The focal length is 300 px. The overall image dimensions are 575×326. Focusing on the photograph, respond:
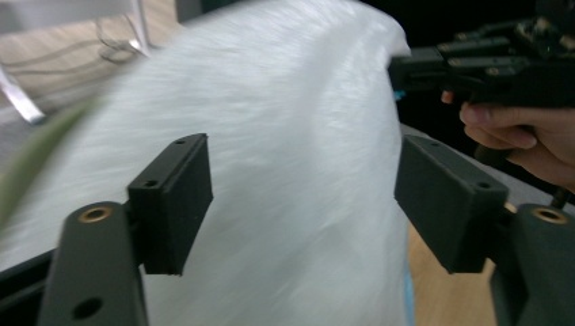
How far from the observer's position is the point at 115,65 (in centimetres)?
177.3

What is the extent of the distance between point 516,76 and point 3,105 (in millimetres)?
1938

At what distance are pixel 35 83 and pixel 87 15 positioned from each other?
0.45 meters

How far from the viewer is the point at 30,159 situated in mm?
173

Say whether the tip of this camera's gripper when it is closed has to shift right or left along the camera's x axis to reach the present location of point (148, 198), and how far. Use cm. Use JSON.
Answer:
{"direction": "left", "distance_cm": 3.9}

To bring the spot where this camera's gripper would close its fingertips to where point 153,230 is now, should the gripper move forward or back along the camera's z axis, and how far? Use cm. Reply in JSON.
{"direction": "back", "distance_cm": 3.2}

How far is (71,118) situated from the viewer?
19.9 centimetres

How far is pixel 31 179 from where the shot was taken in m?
0.17

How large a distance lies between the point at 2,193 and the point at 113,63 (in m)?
1.98

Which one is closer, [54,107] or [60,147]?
[60,147]

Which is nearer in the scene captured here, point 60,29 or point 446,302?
point 446,302

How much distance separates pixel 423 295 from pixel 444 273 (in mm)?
46

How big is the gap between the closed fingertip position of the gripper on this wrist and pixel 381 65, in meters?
0.13

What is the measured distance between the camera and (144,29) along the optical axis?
183.8cm

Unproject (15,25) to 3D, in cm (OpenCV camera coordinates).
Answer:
(-128.1, -64.9, 138.2)

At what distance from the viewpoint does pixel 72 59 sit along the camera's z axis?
176.9cm

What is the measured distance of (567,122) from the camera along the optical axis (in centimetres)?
18.6

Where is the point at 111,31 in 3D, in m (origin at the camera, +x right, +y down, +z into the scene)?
(-1.243, -0.927, 2.066)

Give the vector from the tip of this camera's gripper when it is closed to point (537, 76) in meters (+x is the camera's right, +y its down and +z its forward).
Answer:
(0.144, -0.047, 0.066)

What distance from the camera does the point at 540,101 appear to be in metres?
0.18

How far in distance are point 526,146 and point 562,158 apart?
0.079 feet

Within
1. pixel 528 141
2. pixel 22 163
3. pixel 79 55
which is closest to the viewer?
pixel 22 163

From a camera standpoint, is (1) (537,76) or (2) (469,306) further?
(2) (469,306)

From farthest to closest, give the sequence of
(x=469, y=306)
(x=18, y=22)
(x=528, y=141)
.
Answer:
(x=18, y=22) > (x=469, y=306) > (x=528, y=141)

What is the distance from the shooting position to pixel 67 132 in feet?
0.64

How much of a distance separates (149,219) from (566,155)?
26.6 centimetres

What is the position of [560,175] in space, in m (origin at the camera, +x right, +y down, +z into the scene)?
(0.208, 0.010, 0.223)
